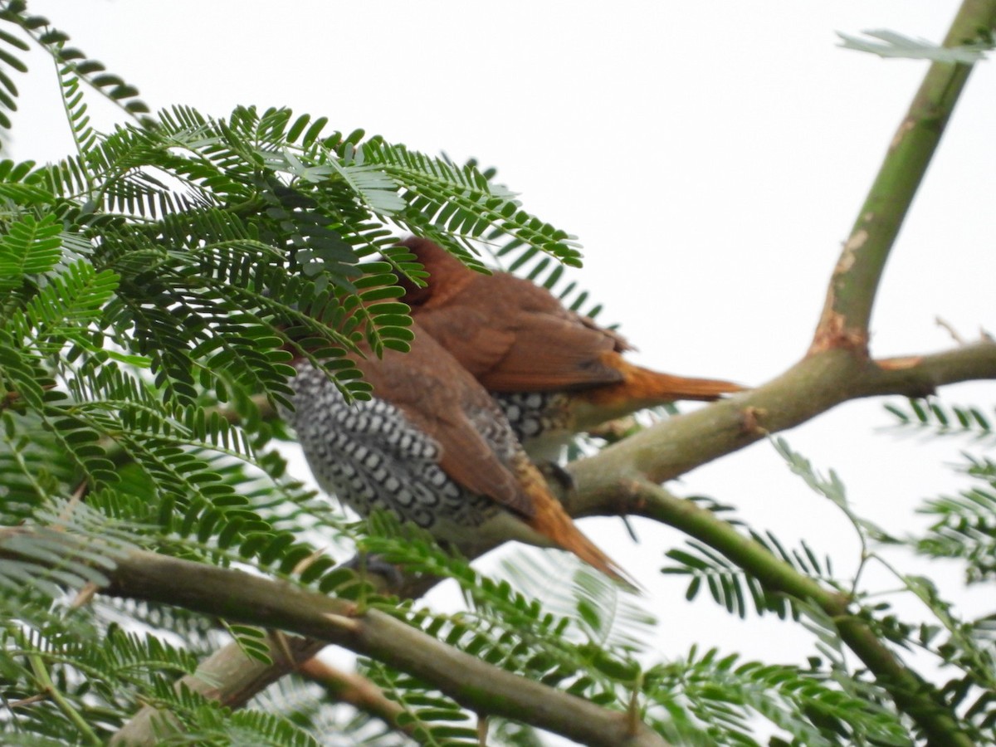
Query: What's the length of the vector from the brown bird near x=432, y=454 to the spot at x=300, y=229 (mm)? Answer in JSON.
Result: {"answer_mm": 172}
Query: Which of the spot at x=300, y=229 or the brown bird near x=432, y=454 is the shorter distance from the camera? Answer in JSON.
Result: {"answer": "spot at x=300, y=229"}
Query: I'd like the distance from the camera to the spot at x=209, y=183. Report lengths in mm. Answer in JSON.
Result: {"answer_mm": 244}
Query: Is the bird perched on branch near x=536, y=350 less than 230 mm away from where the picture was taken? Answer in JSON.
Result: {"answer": false}
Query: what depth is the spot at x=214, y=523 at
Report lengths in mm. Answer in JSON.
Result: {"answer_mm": 235}
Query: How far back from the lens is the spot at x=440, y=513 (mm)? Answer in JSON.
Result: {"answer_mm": 411}
